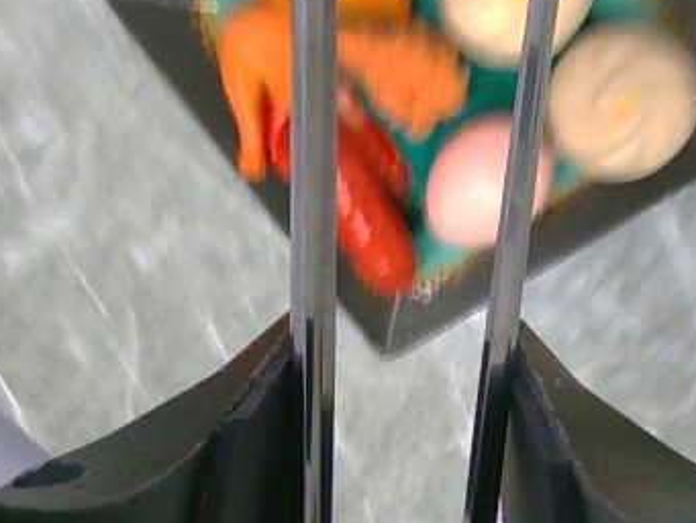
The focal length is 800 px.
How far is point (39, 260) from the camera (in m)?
0.400
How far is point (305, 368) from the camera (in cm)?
12.4
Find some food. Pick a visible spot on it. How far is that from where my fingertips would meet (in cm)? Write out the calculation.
Where the fingertips would meet: at (410, 331), depth: about 14.9 cm
Food: at (623, 86), depth: about 30.2 cm
Ahead = object depth - fingertip depth = 30.2 - 14.9 = 15.3 cm
Right of the fingertips: about 7.5 cm
Down from the fingertips: about -7.4 cm
Straight-line distance = sqrt(ahead^2 + right^2 + down^2) = sqrt(15.3^2 + 7.5^2 + (-7.4)^2) = 18.6 cm
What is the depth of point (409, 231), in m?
0.365
